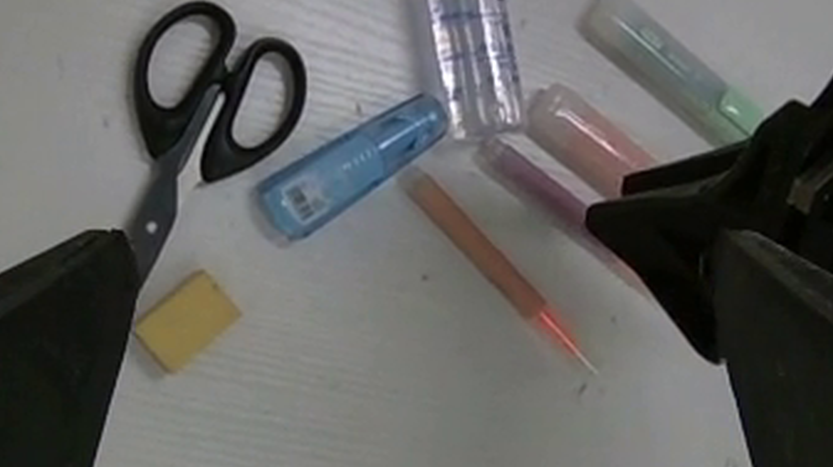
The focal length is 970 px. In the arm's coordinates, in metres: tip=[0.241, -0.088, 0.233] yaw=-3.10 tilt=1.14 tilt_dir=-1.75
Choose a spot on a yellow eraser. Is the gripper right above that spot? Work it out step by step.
Yellow eraser: pixel (196, 315)
Where the gripper would land: (182, 303)
Offset right in the image ≈ 0.005 m
Offset up in the image ≈ -0.004 m
Image right, in the arm's axes = (cos(yaw), sin(yaw)) = (cos(-3.10), sin(-3.10)) = (-0.999, -0.042)
Image up, in the arm's axes = (-sin(yaw), cos(yaw)) = (0.042, -0.999)
Move = offset right · image right + offset up · image up = 0.005 · (-0.999, -0.042) + (-0.004) · (0.042, -0.999) = (-0.005, 0.004) m
New position = tip + move = (0.241, -0.088) + (-0.005, 0.004) = (0.236, -0.084) m
Distance to move = √((-0.005)² + 0.004²) = 0.006 m
Lined up (within 0.02 m)? 0.006 < 0.02, so yes
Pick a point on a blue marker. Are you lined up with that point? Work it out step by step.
Blue marker: pixel (339, 174)
Where the gripper would land: (182, 303)
Offset right in the image ≈ 0.056 m
Offset up in the image ≈ 0.049 m
Image right, in the arm's axes = (cos(yaw), sin(yaw)) = (cos(-3.10), sin(-3.10)) = (-0.999, -0.042)
Image up, in the arm's axes = (-sin(yaw), cos(yaw)) = (0.042, -0.999)
Move = offset right · image right + offset up · image up = 0.056 · (-0.999, -0.042) + 0.049 · (0.042, -0.999) = (-0.054, -0.051) m
New position = tip + move = (0.241, -0.088) + (-0.054, -0.051) = (0.187, -0.139) m
Distance to move = √((-0.054)² + (-0.051)²) = 0.074 m
Lined up (within 0.02 m)? 0.074 ≥ 0.02, so no
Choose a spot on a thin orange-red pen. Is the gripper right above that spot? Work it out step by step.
Thin orange-red pen: pixel (428, 193)
Where the gripper would land: (182, 303)
Offset right in the image ≈ 0.096 m
Offset up in the image ≈ 0.044 m
Image right, in the arm's axes = (cos(yaw), sin(yaw)) = (cos(-3.10), sin(-3.10)) = (-0.999, -0.042)
Image up, in the arm's axes = (-sin(yaw), cos(yaw)) = (0.042, -0.999)
Move = offset right · image right + offset up · image up = 0.096 · (-0.999, -0.042) + 0.044 · (0.042, -0.999) = (-0.094, -0.048) m
New position = tip + move = (0.241, -0.088) + (-0.094, -0.048) = (0.147, -0.136) m
Distance to move = √((-0.094)² + (-0.048)²) = 0.106 m
Lined up (within 0.02 m)? 0.106 ≥ 0.02, so no
